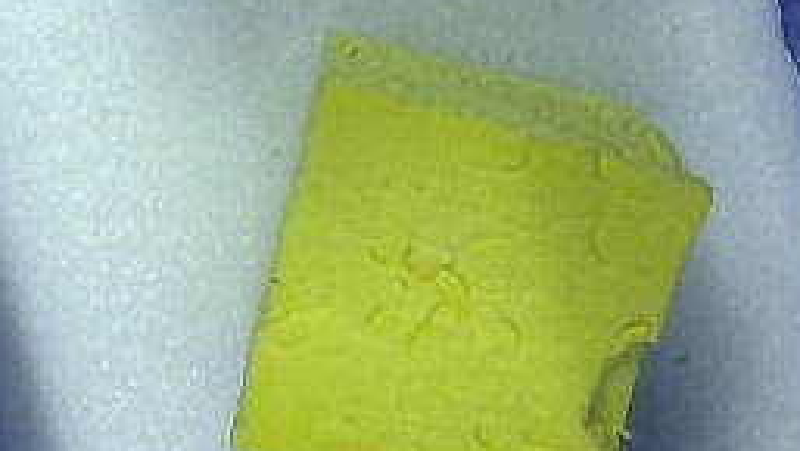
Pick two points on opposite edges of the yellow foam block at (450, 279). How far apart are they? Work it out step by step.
True span ≈ 6.0 cm
Opposite edges: (278, 239), (660, 329)
Apparent span = √((660 − 278)² + (329 − 239)²) = 392 px
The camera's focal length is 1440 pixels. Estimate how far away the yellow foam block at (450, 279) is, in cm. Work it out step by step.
Depth = focal length × true span ÷ apparent span = 1440 × 6.0 ÷ 392 = 22.0 cm
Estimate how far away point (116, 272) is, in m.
0.285
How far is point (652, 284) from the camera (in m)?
0.220
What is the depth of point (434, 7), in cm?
27.7
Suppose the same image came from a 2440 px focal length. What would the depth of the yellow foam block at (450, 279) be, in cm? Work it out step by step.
Depth = focal length × true span ÷ apparent span = 2440 × 6.0 ÷ 392 = 37.3 cm
